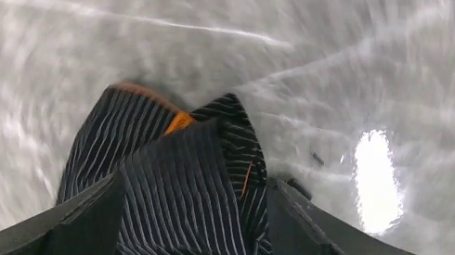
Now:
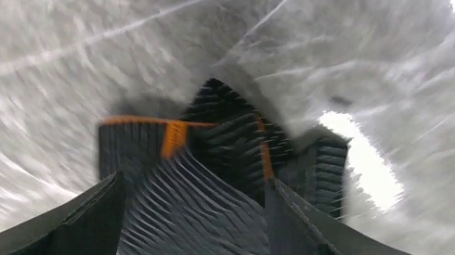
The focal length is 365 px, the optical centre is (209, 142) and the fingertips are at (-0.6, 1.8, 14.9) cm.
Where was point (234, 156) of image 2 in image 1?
[230, 158]
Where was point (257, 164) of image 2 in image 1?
[241, 176]
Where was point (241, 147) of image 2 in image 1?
[237, 155]
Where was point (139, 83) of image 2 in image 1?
[162, 73]
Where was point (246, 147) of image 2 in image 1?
[239, 157]
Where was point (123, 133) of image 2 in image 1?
[135, 102]
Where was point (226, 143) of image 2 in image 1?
[232, 142]
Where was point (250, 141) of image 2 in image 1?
[244, 154]
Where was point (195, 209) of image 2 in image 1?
[183, 185]
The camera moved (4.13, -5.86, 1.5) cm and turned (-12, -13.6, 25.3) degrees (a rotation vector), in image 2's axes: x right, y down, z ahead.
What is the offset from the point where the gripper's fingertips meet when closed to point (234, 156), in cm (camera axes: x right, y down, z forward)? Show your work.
Same point in image 1: (230, 158)
Lens distortion: small
With the camera's turn undone = (230, 158) rotated by (12, 13.6, -25.3) degrees = (306, 51)
Shift in y = 51 - 156 = -105 px
Pixels from centre = 51 - 142 = -91 px
Depth = (focal length × move down - pixels from centre × move ahead) / shift = (365 × (-5.86) - (-91) × 1.5) / (-105) = (-2138.9 - (-136.5)) / (-105) = -2002.4 / (-105) = 19.1 cm
Right of the camera = (x - centre x) × depth / focal length = (234 - 209) × 19.1 / 365 = 1.3 cm
Down from the camera = (y - centre y) × depth / focal length = (156 - 142) × 19.1 / 365 = 0.7 cm
Offset = (right, down, depth) - fingertips = (1.3, 0.7, 19.1) - (-0.6, 1.8, 14.9) = (1.9, -1.1, 4.2) cm
Between the fingers? no
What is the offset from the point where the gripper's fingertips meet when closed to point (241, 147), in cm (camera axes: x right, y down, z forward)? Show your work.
Same point in image 1: (237, 155)
Lens distortion: small
With the camera's turn undone = (237, 155) rotated by (12, 13.6, -25.3) degrees = (312, 45)
Shift in y = 45 - 147 = -102 px
Pixels from centre = 45 - 142 = -97 px
Depth = (focal length × move down - pixels from centre × move ahead) / shift = (365 × (-5.86) - (-97) × 1.5) / (-102) = (-2138.9 - (-145.5)) / (-102) = -1993.4 / (-102) = 19.5 cm
Right of the camera = (x - centre x) × depth / focal length = (241 - 209) × 19.5 / 365 = 1.7 cm
Down from the camera = (y - centre y) × depth / focal length = (147 - 142) × 19.5 / 365 = 0.3 cm
Offset = (right, down, depth) - fingertips = (1.7, 0.3, 19.5) - (-0.6, 1.8, 14.9) = (2.3, -1.5, 4.6) cm
Between the fingers? no
